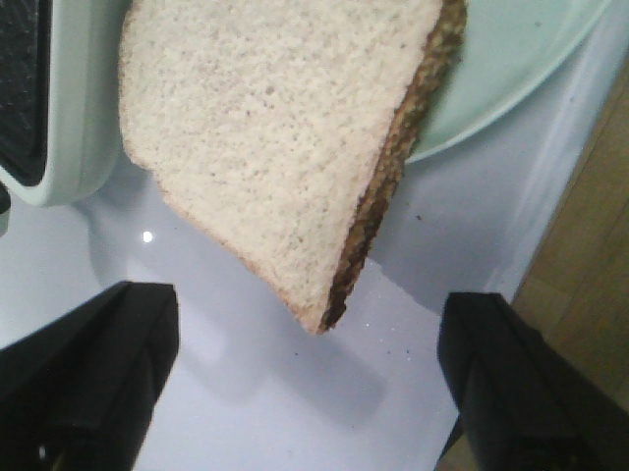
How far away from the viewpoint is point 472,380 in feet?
0.293

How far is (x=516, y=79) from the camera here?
0.426ft

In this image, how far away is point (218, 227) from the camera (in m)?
0.177

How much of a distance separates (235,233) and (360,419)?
0.096 m

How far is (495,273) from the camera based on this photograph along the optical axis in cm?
15.5

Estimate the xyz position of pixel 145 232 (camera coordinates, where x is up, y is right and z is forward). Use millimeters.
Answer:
(-11, -99, 283)

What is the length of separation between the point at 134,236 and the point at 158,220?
3.0 cm

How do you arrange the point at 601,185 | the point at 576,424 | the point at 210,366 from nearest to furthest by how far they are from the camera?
the point at 576,424, the point at 210,366, the point at 601,185

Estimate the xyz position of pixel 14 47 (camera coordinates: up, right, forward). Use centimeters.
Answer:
(7.0, -12.6, 20.3)

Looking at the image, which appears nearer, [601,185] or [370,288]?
[370,288]

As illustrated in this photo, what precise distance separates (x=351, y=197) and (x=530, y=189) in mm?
54

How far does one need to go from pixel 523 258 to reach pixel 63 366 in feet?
0.419

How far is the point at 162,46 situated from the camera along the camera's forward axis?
0.189m

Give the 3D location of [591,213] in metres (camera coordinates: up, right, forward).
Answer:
(0.000, 0.462, 0.814)

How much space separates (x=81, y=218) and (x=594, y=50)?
31.3 centimetres

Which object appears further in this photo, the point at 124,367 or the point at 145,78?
the point at 145,78

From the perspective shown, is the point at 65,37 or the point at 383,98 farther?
the point at 65,37

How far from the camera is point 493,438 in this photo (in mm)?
78

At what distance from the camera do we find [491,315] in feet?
0.326

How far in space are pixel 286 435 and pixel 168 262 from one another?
0.112 meters

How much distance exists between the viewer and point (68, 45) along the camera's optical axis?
200 mm

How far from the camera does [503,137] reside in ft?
0.477

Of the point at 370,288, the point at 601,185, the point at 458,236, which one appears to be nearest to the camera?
the point at 458,236
